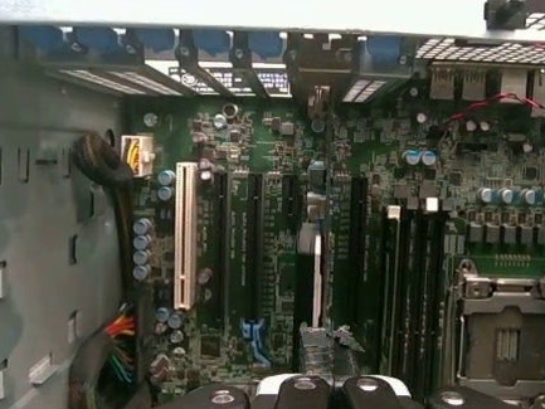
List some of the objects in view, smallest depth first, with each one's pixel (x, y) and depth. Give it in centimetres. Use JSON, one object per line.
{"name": "black cable bundle", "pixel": [95, 157], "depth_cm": 23.5}
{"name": "white expansion slot", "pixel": [185, 252], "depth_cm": 28.8}
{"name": "black memory slot", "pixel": [390, 227], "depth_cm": 28.8}
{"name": "blue capacitor", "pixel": [412, 157], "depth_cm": 29.0}
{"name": "blue capacitor", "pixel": [165, 178], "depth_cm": 29.2}
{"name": "black memory slot", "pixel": [222, 232], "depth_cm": 29.4}
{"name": "black memory slot", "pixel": [291, 201], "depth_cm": 29.4}
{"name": "black memory slot", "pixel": [254, 243], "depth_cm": 29.9}
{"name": "black memory slot", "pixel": [400, 312], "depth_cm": 29.9}
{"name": "black memory slot", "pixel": [353, 283], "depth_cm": 30.0}
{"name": "black memory slot", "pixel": [413, 326], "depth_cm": 30.0}
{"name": "black memory slot", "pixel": [428, 359], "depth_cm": 30.2}

